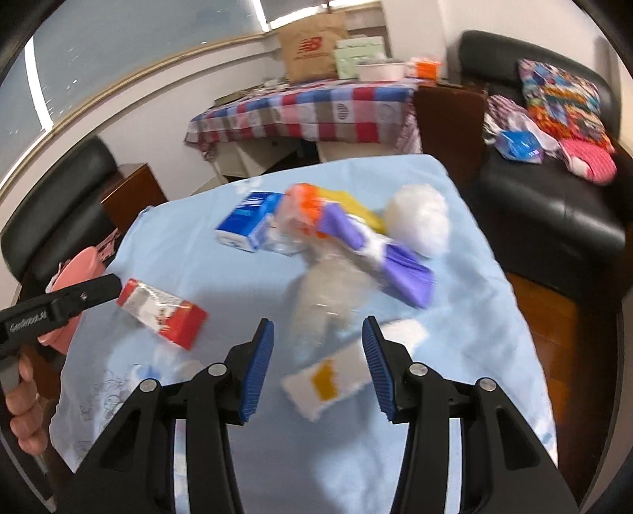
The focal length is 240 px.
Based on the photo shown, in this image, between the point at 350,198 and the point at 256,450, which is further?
the point at 350,198

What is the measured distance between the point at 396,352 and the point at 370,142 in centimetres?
77.6

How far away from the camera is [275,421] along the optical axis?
0.136m

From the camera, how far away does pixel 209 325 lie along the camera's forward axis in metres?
0.201

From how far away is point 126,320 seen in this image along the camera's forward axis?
0.223 metres

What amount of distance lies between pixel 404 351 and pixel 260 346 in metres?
0.058

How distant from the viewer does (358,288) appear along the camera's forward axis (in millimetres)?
157

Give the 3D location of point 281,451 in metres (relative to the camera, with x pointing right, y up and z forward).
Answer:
(-0.024, -0.123, 0.120)

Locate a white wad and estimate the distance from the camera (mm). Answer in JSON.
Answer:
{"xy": [419, 221], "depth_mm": 171}

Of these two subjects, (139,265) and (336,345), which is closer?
(336,345)

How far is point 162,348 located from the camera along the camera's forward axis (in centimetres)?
19.1

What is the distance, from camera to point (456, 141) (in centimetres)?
50.0

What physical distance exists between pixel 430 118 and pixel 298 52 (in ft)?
2.857

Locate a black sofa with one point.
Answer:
(554,197)

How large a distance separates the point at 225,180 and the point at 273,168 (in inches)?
14.97

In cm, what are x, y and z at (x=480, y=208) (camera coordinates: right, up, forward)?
(45.8, 14.7, 56.4)

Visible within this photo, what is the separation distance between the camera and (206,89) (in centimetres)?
115.7

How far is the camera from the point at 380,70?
0.655 m
